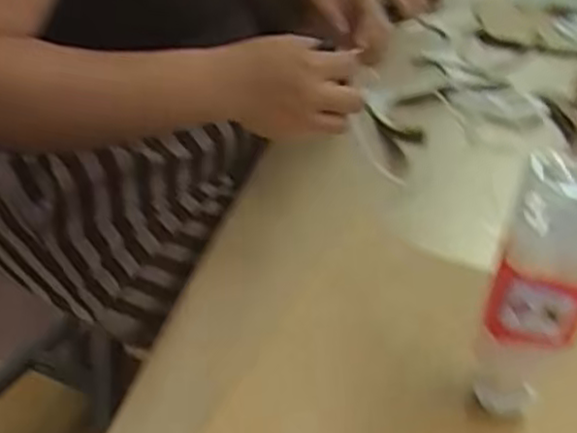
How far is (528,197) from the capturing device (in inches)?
15.59

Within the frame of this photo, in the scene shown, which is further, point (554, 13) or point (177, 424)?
point (554, 13)

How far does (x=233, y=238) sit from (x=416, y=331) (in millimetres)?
190

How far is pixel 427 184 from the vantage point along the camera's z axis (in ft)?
2.440

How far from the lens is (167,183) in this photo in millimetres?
759

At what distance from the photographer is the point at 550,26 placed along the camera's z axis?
1249 mm

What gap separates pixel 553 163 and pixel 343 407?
193mm

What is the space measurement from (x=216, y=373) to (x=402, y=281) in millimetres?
164

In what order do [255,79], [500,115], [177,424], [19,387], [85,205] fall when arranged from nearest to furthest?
1. [177,424]
2. [255,79]
3. [85,205]
4. [500,115]
5. [19,387]

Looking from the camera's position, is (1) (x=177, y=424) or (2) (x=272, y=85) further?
(2) (x=272, y=85)

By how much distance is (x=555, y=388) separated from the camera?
0.472 meters

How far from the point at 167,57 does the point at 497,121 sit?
0.448m

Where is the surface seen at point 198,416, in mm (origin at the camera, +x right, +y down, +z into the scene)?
(-53, 117, 427)

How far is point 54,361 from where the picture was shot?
1251 mm

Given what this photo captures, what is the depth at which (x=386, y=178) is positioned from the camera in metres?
0.673

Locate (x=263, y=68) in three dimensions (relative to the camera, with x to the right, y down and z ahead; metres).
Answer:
(-0.020, -0.116, 0.565)

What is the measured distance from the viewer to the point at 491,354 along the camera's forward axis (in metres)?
0.482

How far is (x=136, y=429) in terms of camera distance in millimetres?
429

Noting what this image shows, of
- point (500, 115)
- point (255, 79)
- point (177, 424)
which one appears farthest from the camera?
point (500, 115)

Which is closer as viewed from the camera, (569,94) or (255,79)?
(255,79)

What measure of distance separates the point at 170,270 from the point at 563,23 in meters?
0.872

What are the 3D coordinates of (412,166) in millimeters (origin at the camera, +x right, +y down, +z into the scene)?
(128, -52, 738)

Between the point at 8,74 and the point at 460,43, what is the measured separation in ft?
2.342
